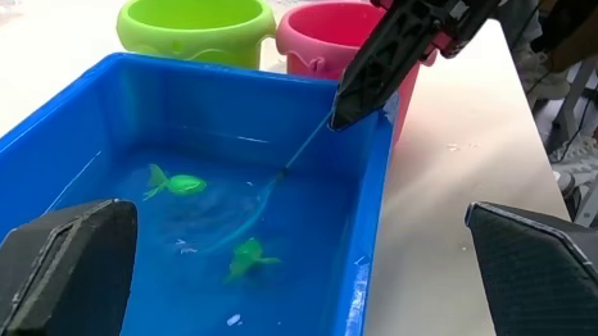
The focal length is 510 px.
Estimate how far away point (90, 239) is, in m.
0.071
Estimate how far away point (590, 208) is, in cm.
138.0
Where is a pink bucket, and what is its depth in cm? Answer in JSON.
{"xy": [334, 25], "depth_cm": 41.2}
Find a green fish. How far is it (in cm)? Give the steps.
Location: (180, 185)
Opposite edges: (149, 182), (205, 182)
Size in pixels = 205 − 149 = 56 px
True size ≈ 3.8 cm
Distance from the camera = focal length × true size / size in pixels = 510 × 3.8 / 56 = 34.6 cm
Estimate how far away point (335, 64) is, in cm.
32.9
